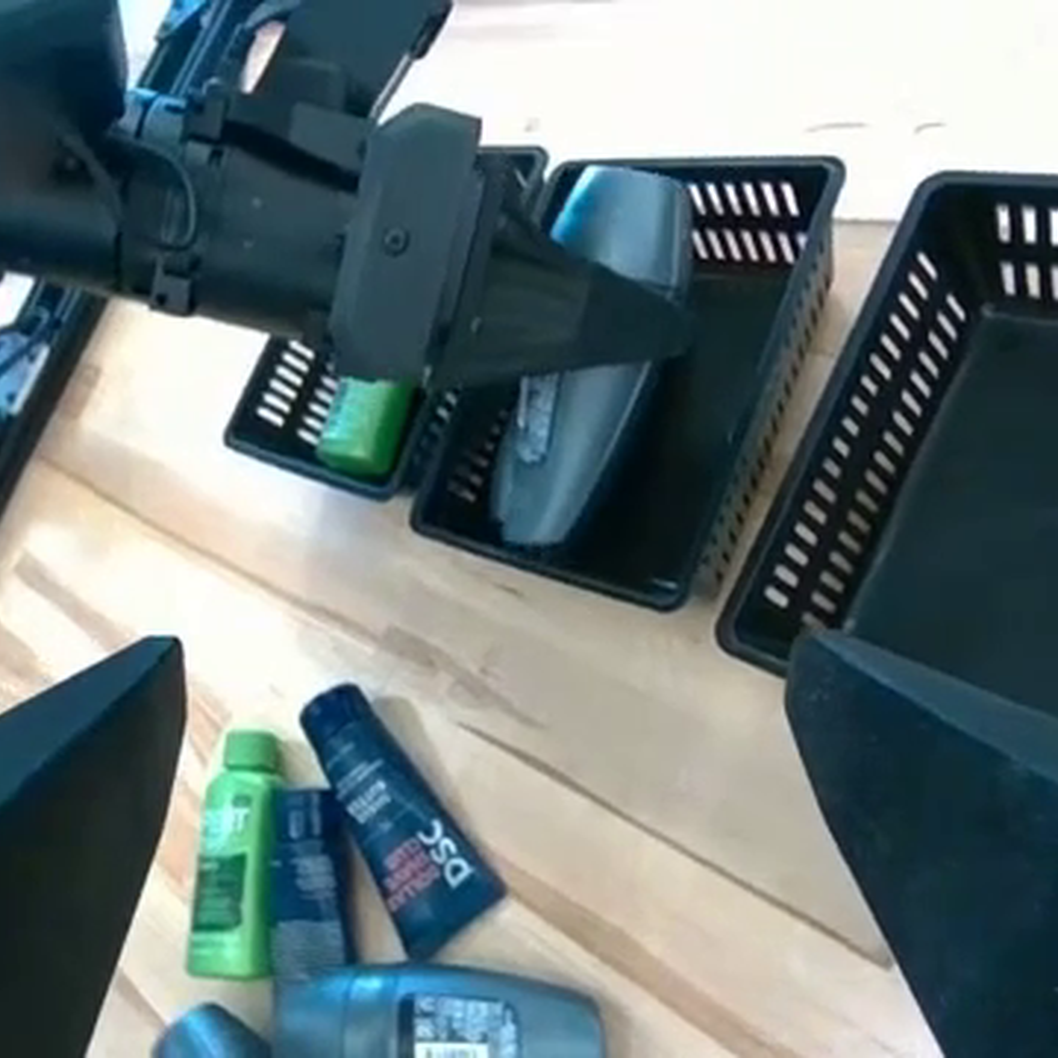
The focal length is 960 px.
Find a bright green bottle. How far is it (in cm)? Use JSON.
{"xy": [230, 953], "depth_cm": 37.2}
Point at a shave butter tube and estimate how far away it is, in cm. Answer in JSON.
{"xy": [439, 883], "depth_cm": 34.8}
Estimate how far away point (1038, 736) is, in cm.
7.7
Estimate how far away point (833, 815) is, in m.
0.098
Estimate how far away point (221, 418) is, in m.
0.531
